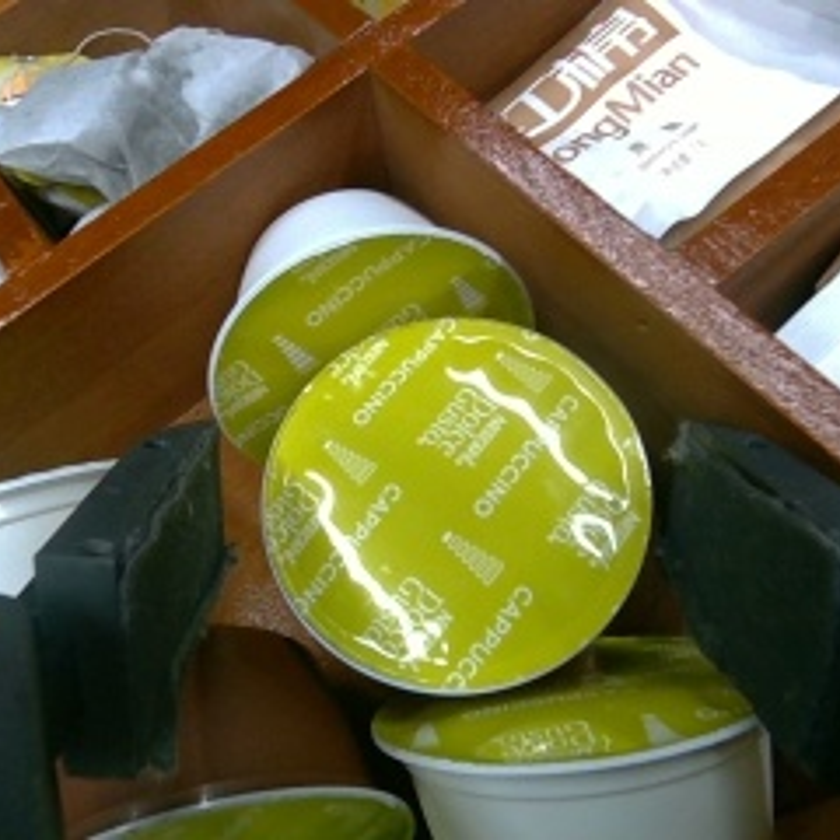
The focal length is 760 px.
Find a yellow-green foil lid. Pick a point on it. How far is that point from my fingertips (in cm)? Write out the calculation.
Where the fingertips would meet: pixel (437, 463), depth ≈ 11.2 cm
Yellow-green foil lid: pixel (456, 498), depth ≈ 10.1 cm
Forward = object depth - fingertip depth = 10.1 - 11.2 = -1.1 cm
Right of the fingertips ≈ 0.2 cm
Down from the fingertips ≈ 0.4 cm
Distance = sqrt(forward^2 + right^2 + down^2) = sqrt((-1.1)^2 + 0.2^2 + 0.4^2) = 1.2 cm
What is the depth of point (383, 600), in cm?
9.8
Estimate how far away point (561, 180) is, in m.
0.105
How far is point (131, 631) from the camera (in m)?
0.068
